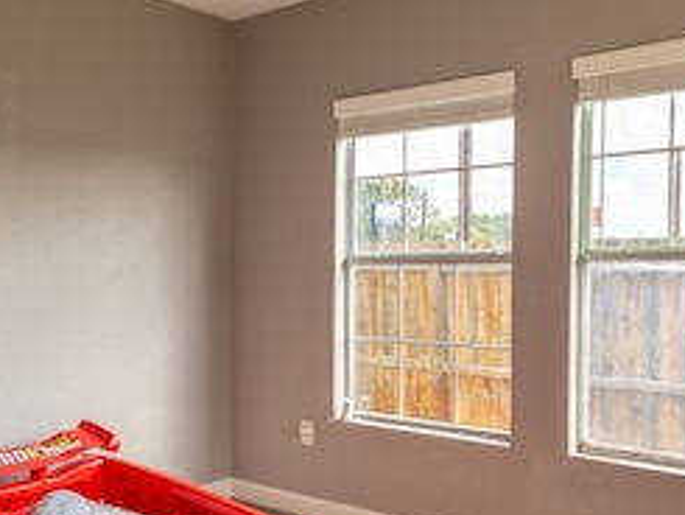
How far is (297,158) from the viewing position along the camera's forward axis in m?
3.93

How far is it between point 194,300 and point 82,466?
1180mm

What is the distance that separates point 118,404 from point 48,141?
121 cm

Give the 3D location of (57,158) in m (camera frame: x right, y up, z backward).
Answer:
(-1.21, 0.42, -3.33)

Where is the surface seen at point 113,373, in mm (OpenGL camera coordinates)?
(-1046, -525, -3559)

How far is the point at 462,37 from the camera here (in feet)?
11.3

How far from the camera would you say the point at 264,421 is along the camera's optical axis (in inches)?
159

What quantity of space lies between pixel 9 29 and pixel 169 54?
0.84m

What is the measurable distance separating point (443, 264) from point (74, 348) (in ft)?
5.34

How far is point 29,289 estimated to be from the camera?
3.22m

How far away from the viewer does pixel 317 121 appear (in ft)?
12.7

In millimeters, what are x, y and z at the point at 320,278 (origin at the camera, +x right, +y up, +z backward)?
(-124, -103, -3847)

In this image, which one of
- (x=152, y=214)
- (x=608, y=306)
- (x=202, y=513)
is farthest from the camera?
(x=152, y=214)

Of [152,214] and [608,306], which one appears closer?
[608,306]

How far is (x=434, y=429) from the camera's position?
11.7 ft

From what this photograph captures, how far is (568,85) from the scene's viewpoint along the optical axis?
3.19m

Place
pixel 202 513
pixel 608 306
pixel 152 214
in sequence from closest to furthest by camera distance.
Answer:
pixel 202 513 → pixel 608 306 → pixel 152 214

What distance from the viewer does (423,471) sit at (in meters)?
3.51

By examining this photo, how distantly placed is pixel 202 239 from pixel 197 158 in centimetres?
40

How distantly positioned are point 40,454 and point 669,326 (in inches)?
90.5

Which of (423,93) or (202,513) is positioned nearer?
(202,513)

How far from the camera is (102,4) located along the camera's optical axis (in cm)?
352
